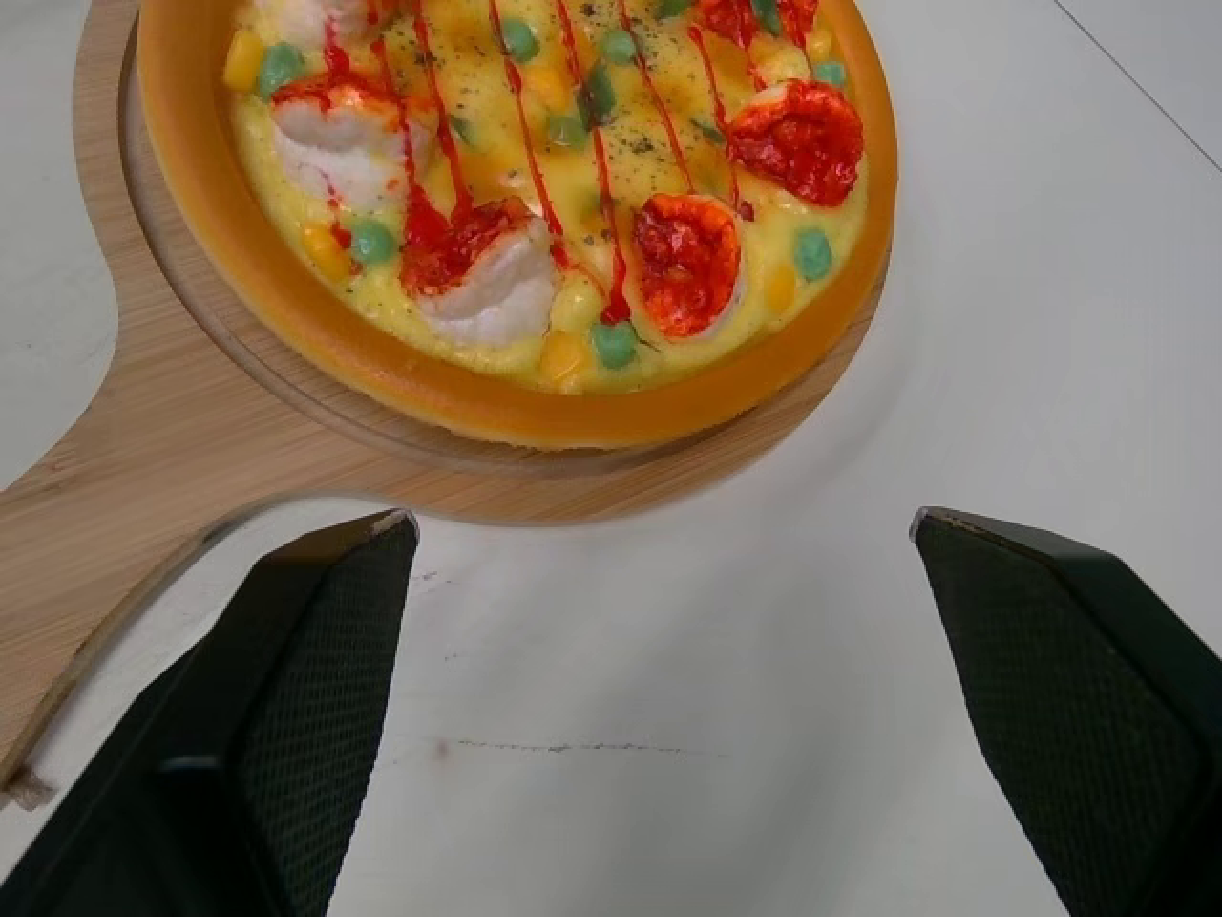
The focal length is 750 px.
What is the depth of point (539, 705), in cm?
16.5
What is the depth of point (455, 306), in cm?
13.5
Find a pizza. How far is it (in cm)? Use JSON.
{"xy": [554, 190], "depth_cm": 15.1}
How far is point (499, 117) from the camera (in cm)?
15.2
